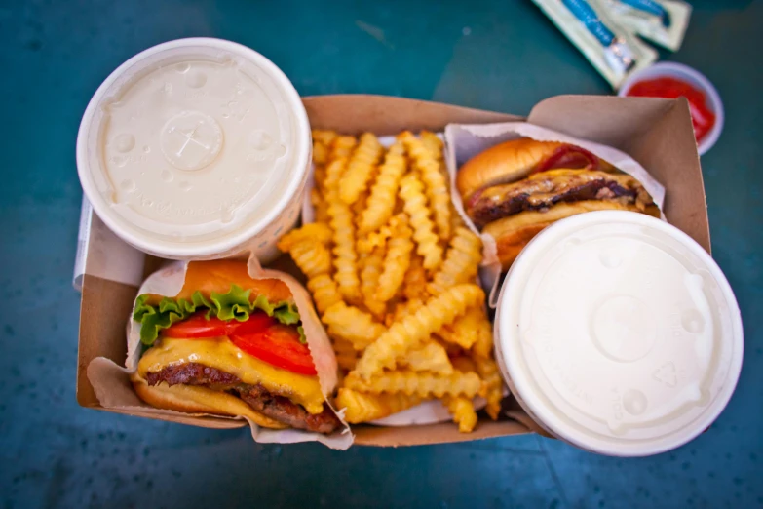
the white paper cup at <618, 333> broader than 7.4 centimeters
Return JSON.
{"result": true}

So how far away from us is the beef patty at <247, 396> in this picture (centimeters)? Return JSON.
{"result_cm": 27.2}

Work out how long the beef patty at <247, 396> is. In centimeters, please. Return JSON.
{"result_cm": 8.2}

